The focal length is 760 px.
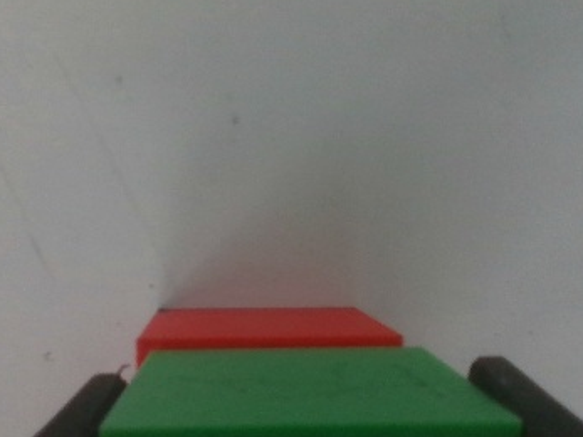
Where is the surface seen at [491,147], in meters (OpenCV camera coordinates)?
(0.050, -0.018, 0.192)

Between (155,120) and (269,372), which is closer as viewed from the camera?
(269,372)

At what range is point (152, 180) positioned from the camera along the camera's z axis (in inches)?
7.36

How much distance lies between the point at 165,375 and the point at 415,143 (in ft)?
0.32

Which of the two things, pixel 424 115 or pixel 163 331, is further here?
pixel 424 115

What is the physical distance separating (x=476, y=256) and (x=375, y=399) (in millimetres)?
92

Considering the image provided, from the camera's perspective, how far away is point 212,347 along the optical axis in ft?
0.53

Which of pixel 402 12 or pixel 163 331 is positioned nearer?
pixel 163 331

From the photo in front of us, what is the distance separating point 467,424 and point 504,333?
10.2 centimetres

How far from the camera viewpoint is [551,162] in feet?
0.63

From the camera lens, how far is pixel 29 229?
7.27 inches

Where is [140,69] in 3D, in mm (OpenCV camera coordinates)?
(-37, -37, 187)

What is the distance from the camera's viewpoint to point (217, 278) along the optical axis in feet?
0.62

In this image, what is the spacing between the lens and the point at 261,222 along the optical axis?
189 millimetres

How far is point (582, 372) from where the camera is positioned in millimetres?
193

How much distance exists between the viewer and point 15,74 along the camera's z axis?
0.607 feet

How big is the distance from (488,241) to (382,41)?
5.7cm

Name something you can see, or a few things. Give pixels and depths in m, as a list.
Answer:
- red cube [267, 328]: 0.169 m
